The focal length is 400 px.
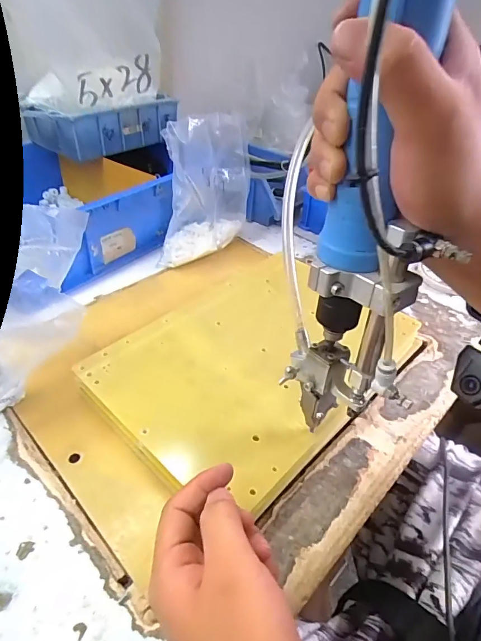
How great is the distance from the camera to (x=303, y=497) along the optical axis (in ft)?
1.000

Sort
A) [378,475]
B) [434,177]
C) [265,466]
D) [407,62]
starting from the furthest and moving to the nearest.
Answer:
[378,475] → [265,466] → [434,177] → [407,62]

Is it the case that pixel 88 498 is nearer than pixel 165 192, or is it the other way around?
pixel 88 498

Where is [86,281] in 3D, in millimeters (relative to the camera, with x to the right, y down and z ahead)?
(-191, -49, 490)

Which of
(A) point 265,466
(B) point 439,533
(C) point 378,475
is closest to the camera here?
(A) point 265,466

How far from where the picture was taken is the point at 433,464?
0.465 m

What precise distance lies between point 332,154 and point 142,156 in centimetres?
53.7

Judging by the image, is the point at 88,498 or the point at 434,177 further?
the point at 88,498

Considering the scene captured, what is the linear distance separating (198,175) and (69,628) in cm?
43.5

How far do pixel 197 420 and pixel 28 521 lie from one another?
13.7cm

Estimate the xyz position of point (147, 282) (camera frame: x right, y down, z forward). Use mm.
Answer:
(-118, -49, 504)

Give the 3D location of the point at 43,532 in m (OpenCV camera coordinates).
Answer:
(-0.137, 0.148, 0.276)

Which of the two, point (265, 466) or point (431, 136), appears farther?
point (265, 466)

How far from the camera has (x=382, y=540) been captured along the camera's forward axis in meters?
0.436

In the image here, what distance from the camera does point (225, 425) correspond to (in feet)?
1.039

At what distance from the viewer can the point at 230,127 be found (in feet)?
1.593

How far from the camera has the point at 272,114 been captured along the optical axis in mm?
759

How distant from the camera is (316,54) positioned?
2.949 ft

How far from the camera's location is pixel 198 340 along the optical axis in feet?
1.266

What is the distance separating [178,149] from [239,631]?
43.0 centimetres

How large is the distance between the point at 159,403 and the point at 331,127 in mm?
240

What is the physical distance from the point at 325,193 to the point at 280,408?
187mm

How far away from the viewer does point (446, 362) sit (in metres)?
0.426
